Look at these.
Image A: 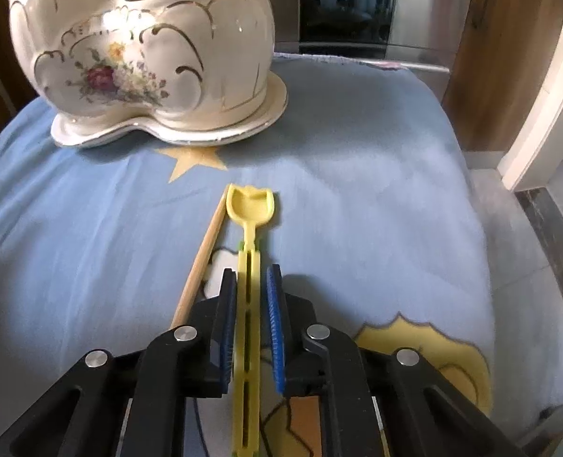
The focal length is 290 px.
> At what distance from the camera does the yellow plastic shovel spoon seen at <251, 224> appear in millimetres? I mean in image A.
143
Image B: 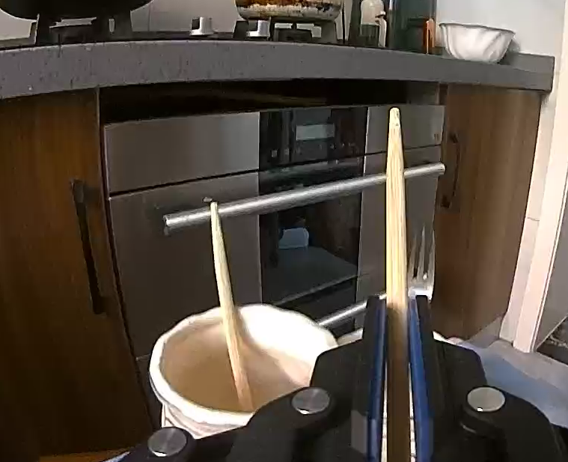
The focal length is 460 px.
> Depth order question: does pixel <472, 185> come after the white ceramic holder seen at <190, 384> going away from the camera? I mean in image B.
yes
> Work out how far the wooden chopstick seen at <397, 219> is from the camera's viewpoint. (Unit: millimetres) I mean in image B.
145
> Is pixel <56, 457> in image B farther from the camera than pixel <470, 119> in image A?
no
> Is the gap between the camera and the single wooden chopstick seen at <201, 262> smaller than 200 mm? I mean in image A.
yes
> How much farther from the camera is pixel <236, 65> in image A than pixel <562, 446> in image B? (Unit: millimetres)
64
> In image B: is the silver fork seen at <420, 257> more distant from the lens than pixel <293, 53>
yes
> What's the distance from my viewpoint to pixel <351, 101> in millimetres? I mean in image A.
204
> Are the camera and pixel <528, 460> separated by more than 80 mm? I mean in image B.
no
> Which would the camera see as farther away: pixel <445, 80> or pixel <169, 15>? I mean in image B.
pixel <169, 15>
